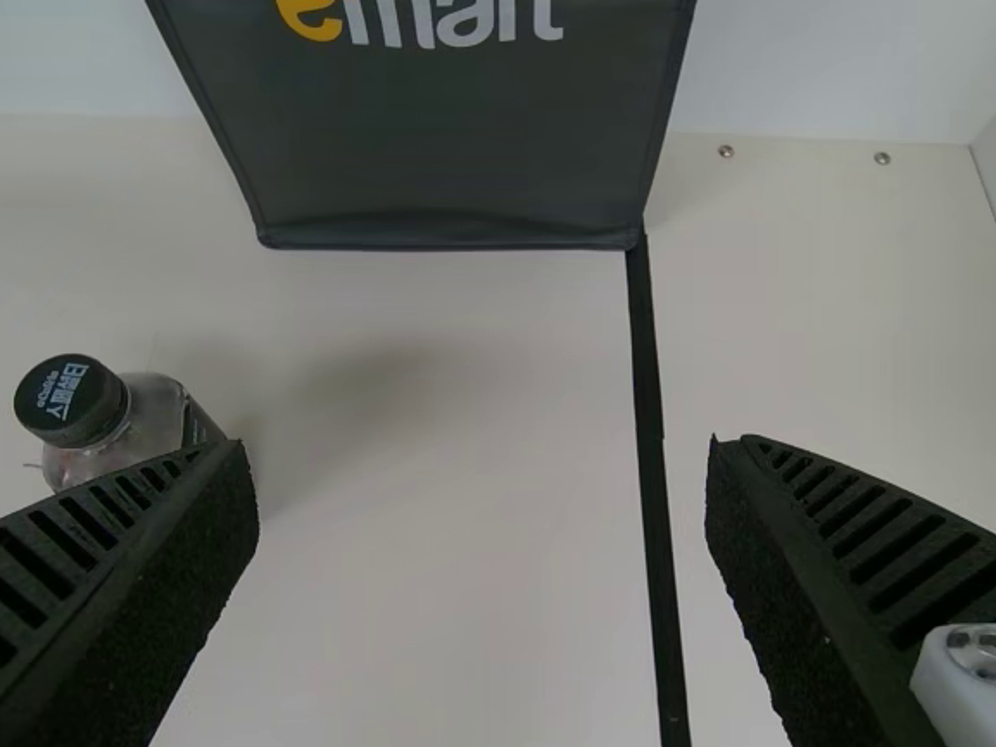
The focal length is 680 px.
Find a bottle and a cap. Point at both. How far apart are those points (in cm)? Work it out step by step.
Bottle: at (100, 421), depth ≈ 29.3 cm
Cap: at (69, 401), depth ≈ 28.8 cm
Gap across the image ≈ 1.4 cm
Depth gap = 29.3 - 28.8 = 0.5 cm
Distance = √(gap across the image² + depth gap²) = √(1.4² + 0.5²) = 1.5 cm
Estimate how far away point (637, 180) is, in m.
0.478
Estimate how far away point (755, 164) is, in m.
0.589
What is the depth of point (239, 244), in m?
0.528
